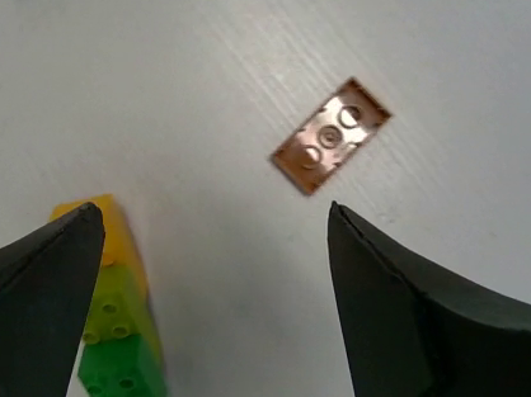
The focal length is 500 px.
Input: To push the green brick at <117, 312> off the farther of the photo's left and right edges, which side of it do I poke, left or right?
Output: left
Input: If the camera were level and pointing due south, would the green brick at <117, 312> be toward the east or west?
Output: east
